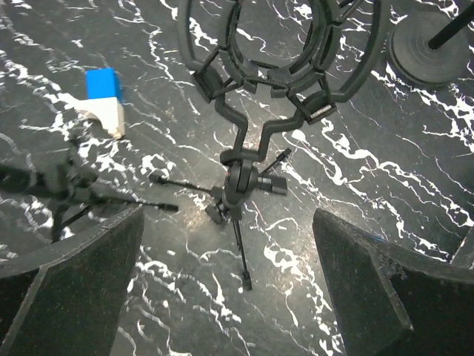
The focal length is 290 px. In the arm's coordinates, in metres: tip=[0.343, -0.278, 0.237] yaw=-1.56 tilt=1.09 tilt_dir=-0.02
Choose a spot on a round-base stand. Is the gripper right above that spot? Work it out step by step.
Round-base stand: at (425, 68)
Where the gripper would land: (220, 232)
Offset right in the image ~ 0.279 m
Offset up in the image ~ 0.221 m
Image right, in the arm's axes = (cos(yaw), sin(yaw)) = (cos(-1.56), sin(-1.56)) = (0.011, -1.000)
Image up, in the arm's axes = (-sin(yaw), cos(yaw)) = (1.000, 0.011)
Move = offset right * image right + offset up * image up = 0.279 * (0.011, -1.000) + 0.221 * (1.000, 0.011) = (0.224, -0.277) m
Target = tip + move = (0.343, -0.278) + (0.224, -0.277) = (0.567, -0.555) m
Distance to move = sqrt(0.224**2 + (-0.277)**2) = 0.356 m
Lined up (within 0.02 m)? 0.356 >= 0.02, so no
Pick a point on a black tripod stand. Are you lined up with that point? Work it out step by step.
Black tripod stand: at (290, 79)
Where the gripper would land: (220, 232)
Offset right in the image ~ 0.030 m
Offset up in the image ~ 0.064 m
Image right, in the arm's axes = (cos(yaw), sin(yaw)) = (cos(-1.56), sin(-1.56)) = (0.011, -1.000)
Image up, in the arm's axes = (-sin(yaw), cos(yaw)) = (1.000, 0.011)
Move = offset right * image right + offset up * image up = 0.030 * (0.011, -1.000) + 0.064 * (1.000, 0.011) = (0.064, -0.029) m
Target = tip + move = (0.343, -0.278) + (0.064, -0.029) = (0.407, -0.307) m
Distance to move = sqrt(0.064**2 + (-0.029)**2) = 0.070 m
Lined up (within 0.02 m)? 0.070 >= 0.02, so no
